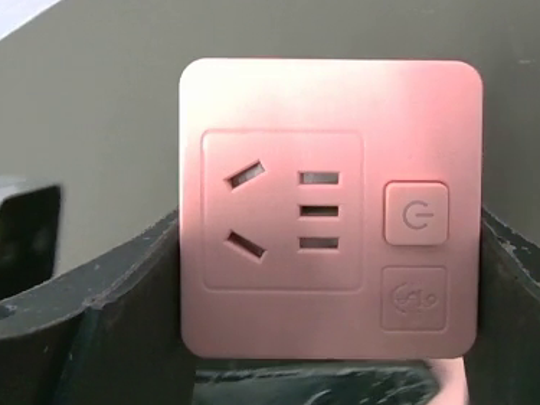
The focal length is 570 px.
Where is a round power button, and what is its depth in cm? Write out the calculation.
Pixel: (416, 214)
Edge pixels: (385, 214), (447, 214)
Size in the image = 447 - 385 = 62 px
True size ≈ 1.2 cm
Depth = focal length * true size / size in the image = 570 * 1.2 / 62 = 11.0 cm
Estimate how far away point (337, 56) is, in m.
0.299
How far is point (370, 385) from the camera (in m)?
0.186
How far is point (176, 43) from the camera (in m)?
0.379
